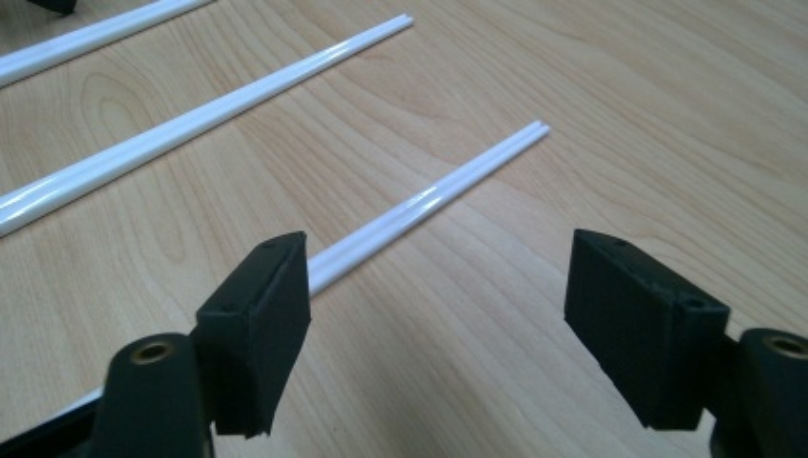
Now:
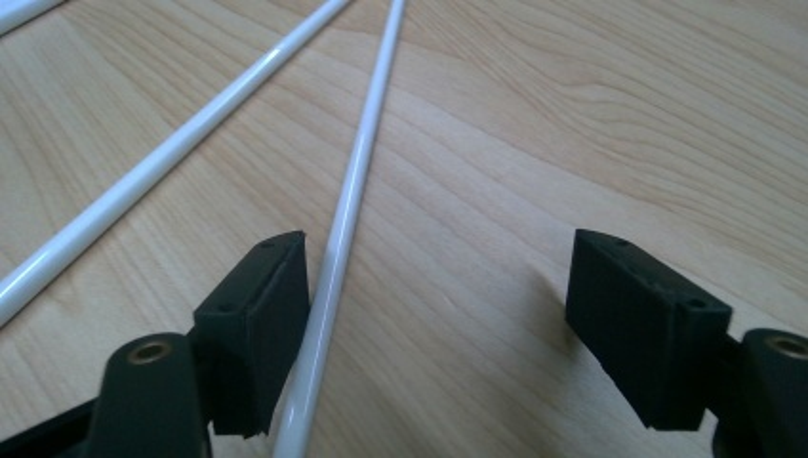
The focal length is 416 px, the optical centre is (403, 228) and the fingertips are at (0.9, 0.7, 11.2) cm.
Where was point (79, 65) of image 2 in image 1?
[245, 169]
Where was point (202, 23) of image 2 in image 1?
[339, 143]
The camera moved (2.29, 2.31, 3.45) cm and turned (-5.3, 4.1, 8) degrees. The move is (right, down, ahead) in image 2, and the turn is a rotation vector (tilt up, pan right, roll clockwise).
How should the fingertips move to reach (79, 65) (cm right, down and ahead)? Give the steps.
Match in image 1: (245, 169)
Lens distortion: small
Without the rotation = (245, 169) rotated by (5.3, -4.1, -8) degrees = (197, 153)
Shift in x = 197 - 79 = 118 px
Pixels from centre = 197 - 403 = -206 px
Depth = (focal length · move right - pixels from centre · move ahead) / shift = (416 · 2.29 - (-206) · 3.45) / 118 = (952.64 - (-710.7)) / 118 = 1663.34 / 118 = 14.1 cm
Right of the camera = (x - centre x) · depth / focal length = (79 - 403) · 14.1 / 416 = -11.0 cm
Down from the camera = (y - centre y) · depth / focal length = (65 - 228) · 14.1 / 416 = -5.5 cm
From the fingertips = (right, down, depth) - fingertips = (-11.0, -5.5, 14.1) - (0.9, 0.7, 11.2) = (-11.9, -6.2, 2.9) cm
Between the fingers? no
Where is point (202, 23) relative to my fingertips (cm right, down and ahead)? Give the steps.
Match in image 1: (339, 143)
Lens distortion: small
Without the rotation = (339, 143) rotated by (5.3, -4.1, -8) degrees = (292, 113)
Shift in x = 292 - 202 = 90 px
Pixels from centre = 292 - 403 = -111 px
Depth = (focal length · move right - pixels from centre · move ahead) / shift = (416 · 2.29 - (-111) · 3.45) / 90 = (952.64 - (-382.95)) / 90 = 1335.59 / 90 = 14.8 cm
Right of the camera = (x - centre x) · depth / focal length = (202 - 403) · 14.8 / 416 = -7.2 cm
Down from the camera = (y - centre y) · depth / focal length = (23 - 228) · 14.8 / 416 = -7.3 cm
From the fingertips = (right, down, depth) - fingertips = (-7.2, -7.3, 14.8) - (0.9, 0.7, 11.2) = (-8.1, -8.0, 3.6) cm
Between the fingers? no
